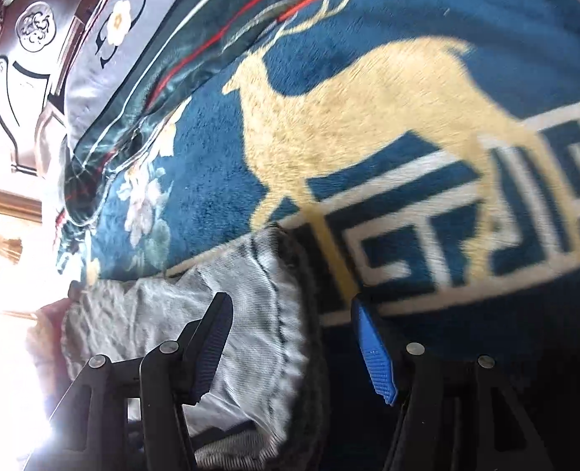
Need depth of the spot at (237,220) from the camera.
It's 162 millimetres away.
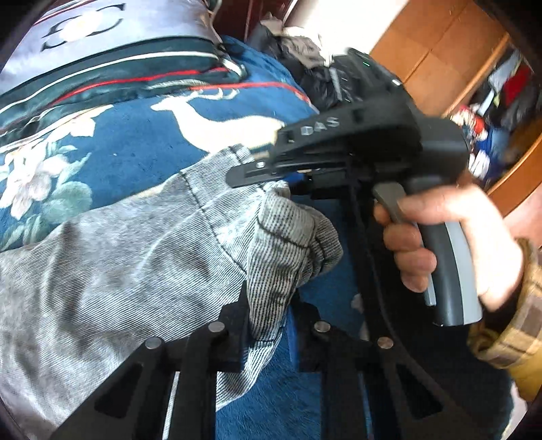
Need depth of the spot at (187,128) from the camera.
It's 220 millimetres away.
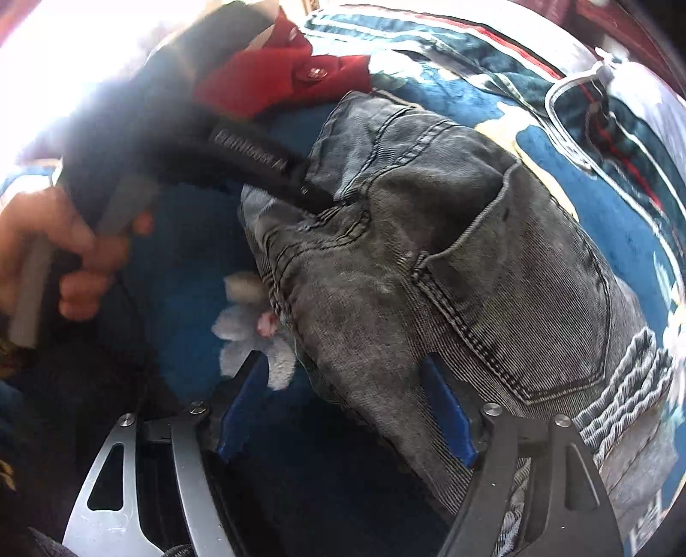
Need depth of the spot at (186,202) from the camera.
It's 210 millimetres away.
